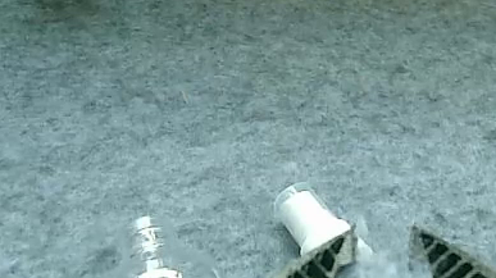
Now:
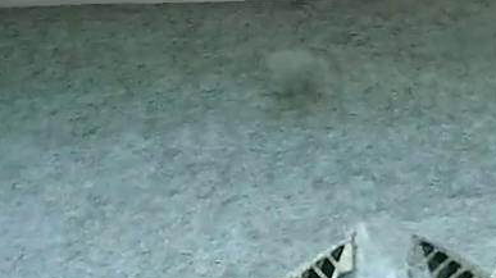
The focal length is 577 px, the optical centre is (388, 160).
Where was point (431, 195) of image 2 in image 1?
[221, 119]
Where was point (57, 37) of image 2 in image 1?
out of view
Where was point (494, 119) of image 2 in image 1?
[294, 42]
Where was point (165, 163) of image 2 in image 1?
out of view
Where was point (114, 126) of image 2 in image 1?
out of view
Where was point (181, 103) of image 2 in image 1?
out of view
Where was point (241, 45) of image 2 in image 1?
out of view
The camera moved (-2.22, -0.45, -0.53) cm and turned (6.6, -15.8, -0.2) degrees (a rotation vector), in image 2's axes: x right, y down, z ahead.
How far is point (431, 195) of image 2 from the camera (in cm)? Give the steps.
Same point in image 1: (221, 119)
Lens distortion: small
Corrected for the turn = (221, 119) rotated by (-6.6, 15.8, 0.2) degrees = (385, 186)
Shift in x = 385 - 431 = -46 px
Pixels from centre = 385 - 388 = -3 px
Depth = (focal length * move right - pixels from centre * move ahead) / shift = (577 * (-2.22) - (-3) * (-0.53)) / (-46) = (-1280.94 - 1.59) / (-46) = -1282.53 / (-46) = 27.9 cm
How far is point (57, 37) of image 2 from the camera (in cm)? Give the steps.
Same point in image 1: out of view, so can't triangulate
Estimated depth ~ 39.8 cm
